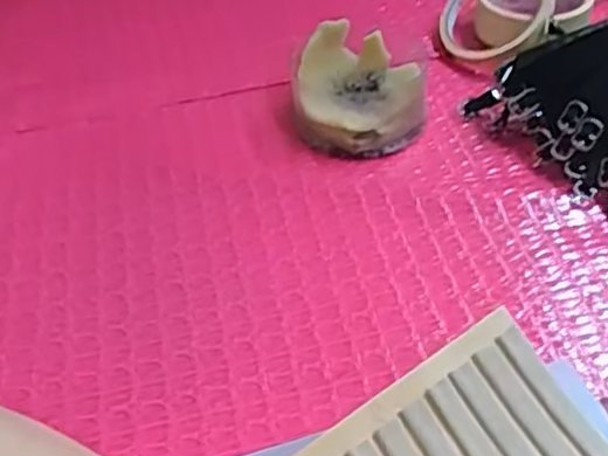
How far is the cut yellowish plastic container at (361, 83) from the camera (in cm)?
50.8
